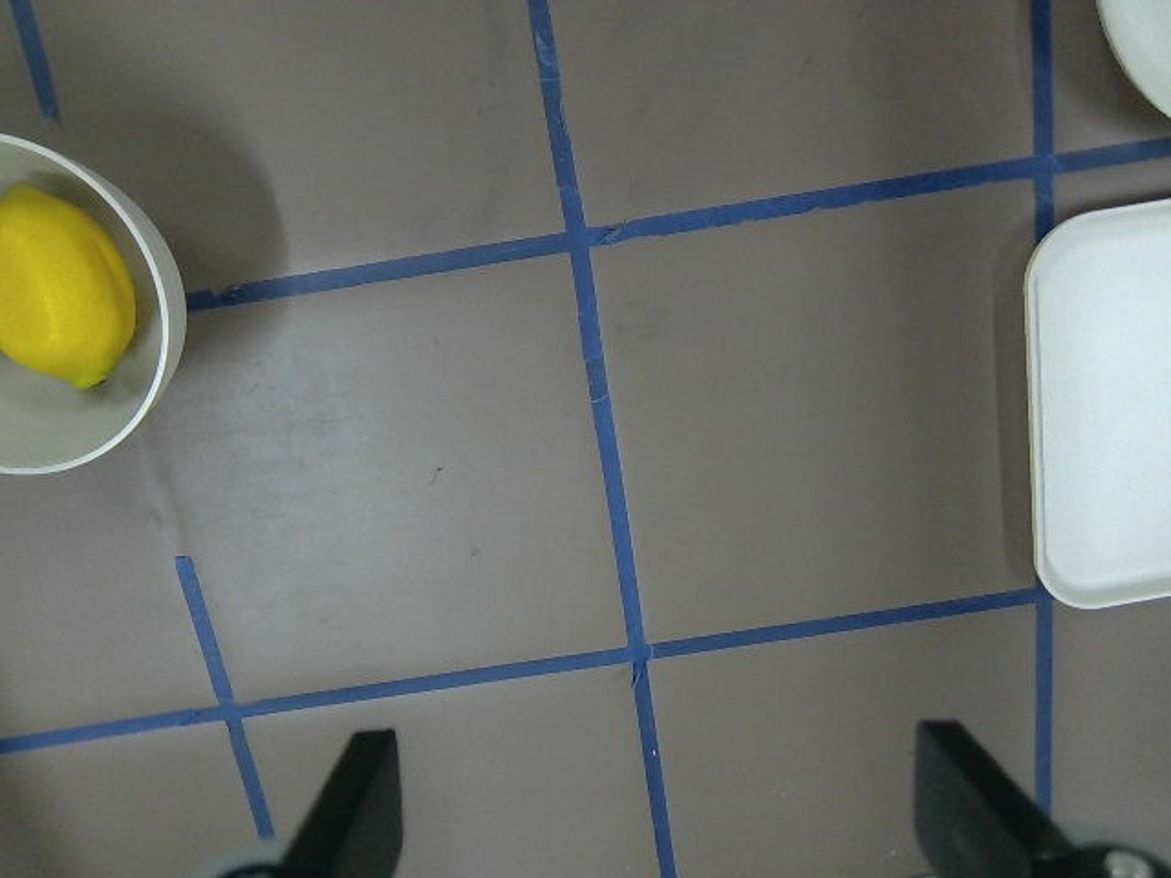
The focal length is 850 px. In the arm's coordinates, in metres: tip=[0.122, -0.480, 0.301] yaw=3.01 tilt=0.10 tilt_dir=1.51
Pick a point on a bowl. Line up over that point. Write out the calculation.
Bowl: pixel (59, 425)
Where the gripper would land: (607, 426)
Error right in the image: about -0.272 m
Error up in the image: about 0.013 m
Image right, in the arm's axes = (cos(yaw), sin(yaw)) = (cos(3.01), sin(3.01)) = (-0.991, 0.131)
Image up, in the arm's axes = (-sin(yaw), cos(yaw)) = (-0.131, -0.991)
Move = error right * image right + error up * image up = -0.272 * (-0.991, 0.131) + 0.013 * (-0.131, -0.991) = (0.268, -0.049) m
Target = tip + move = (0.122, -0.480) + (0.268, -0.049) = (0.390, -0.529) m
Length of the move = sqrt(0.268^2 + (-0.049)^2) = 0.272 m
Lined up already (within 0.02 m)? 0.272 >= 0.02, so no
